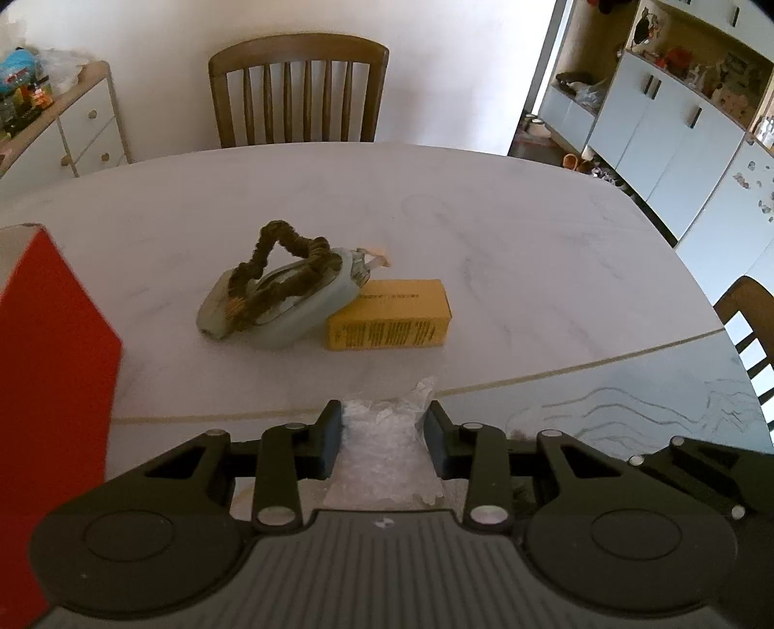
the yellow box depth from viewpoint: 7.9 in
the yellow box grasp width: 1.6 in
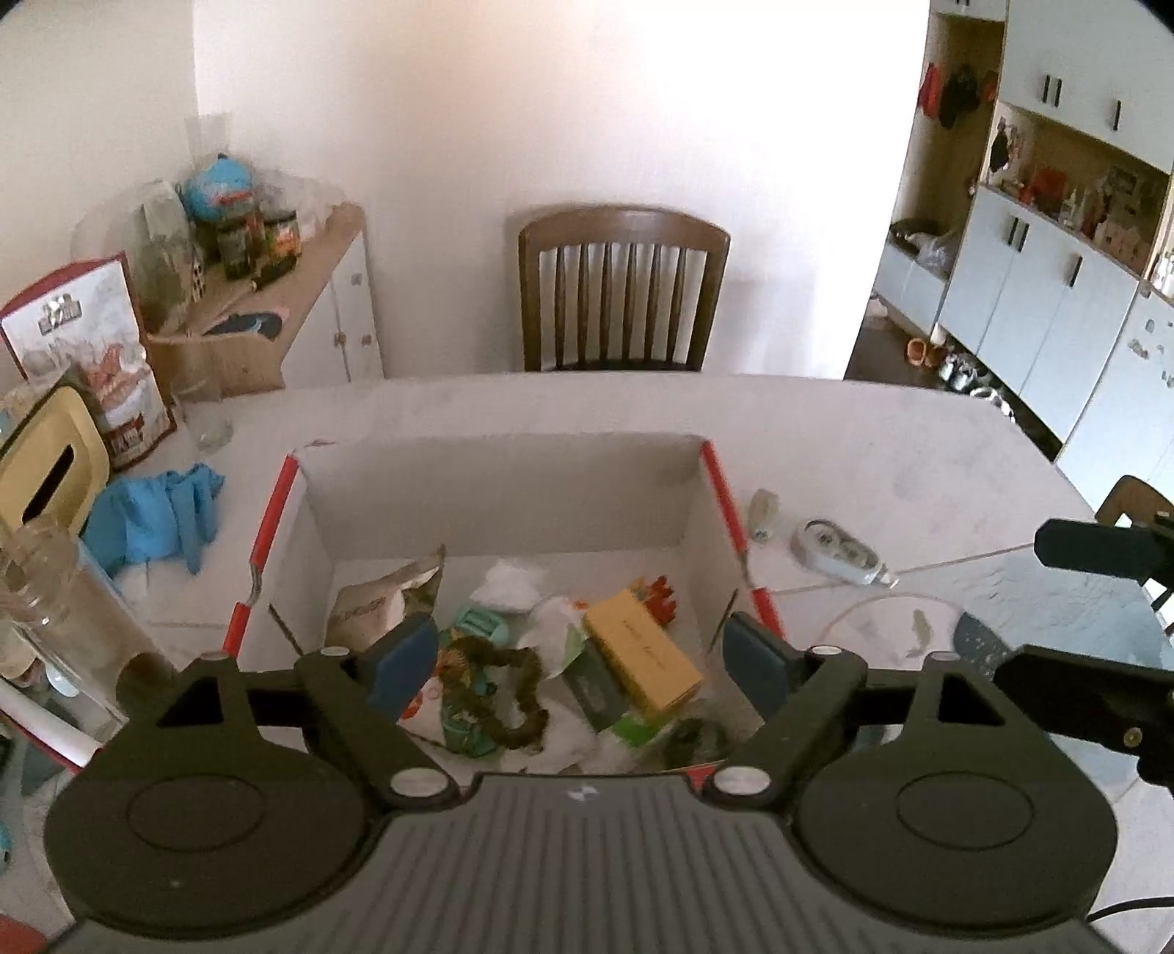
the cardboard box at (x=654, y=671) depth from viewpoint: 10.6 in
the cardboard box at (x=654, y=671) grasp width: 1.3 in
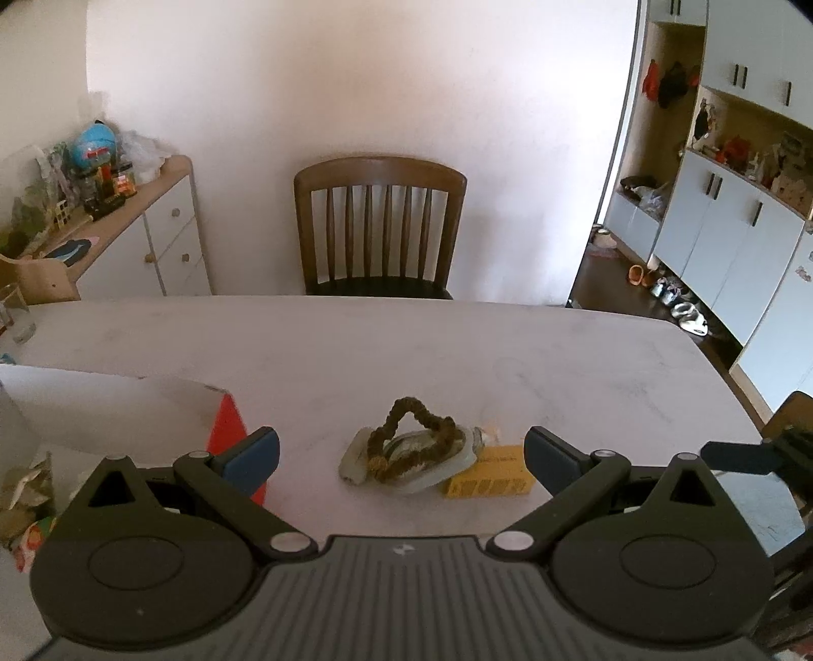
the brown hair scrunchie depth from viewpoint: 10.4 in
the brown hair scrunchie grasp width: 2.5 in
